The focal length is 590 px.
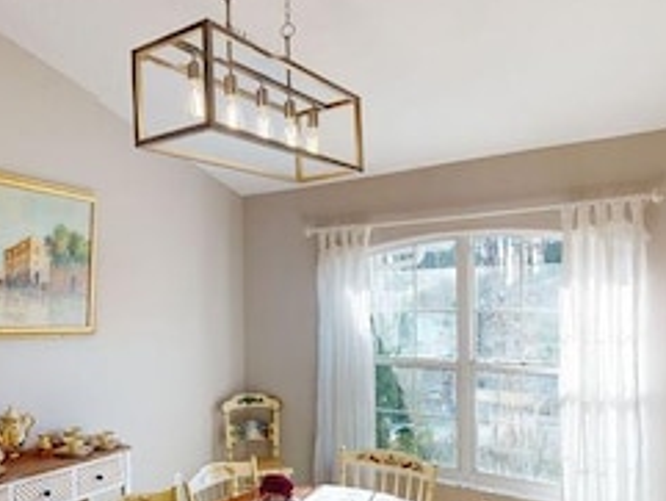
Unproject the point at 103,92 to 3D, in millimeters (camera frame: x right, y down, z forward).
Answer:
(-1295, -846, 3115)

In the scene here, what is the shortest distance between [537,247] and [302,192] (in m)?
1.52

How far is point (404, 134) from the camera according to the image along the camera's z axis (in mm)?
3347

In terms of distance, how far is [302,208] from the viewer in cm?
410

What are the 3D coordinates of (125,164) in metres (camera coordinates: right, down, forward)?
(-1.26, -0.49, 3.34)

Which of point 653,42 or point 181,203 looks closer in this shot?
point 653,42

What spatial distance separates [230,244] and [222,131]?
108 inches

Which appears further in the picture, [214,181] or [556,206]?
[214,181]

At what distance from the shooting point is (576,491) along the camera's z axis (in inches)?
124

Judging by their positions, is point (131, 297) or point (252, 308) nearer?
point (131, 297)

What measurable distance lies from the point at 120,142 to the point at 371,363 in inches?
80.2

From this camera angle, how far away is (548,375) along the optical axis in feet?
11.2

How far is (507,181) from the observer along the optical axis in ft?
11.5

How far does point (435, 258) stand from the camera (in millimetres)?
3750

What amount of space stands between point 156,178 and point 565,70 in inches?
87.9

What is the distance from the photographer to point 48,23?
2.62m

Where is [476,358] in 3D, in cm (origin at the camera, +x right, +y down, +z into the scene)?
(78, 66, 359)

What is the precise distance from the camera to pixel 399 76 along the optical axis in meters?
2.86

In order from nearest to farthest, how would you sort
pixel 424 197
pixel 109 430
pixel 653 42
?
pixel 653 42, pixel 109 430, pixel 424 197

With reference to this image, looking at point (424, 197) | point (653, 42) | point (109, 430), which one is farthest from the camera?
point (424, 197)

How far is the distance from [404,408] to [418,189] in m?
1.36

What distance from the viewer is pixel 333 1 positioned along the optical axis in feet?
7.91

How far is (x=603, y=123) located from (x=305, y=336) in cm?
209
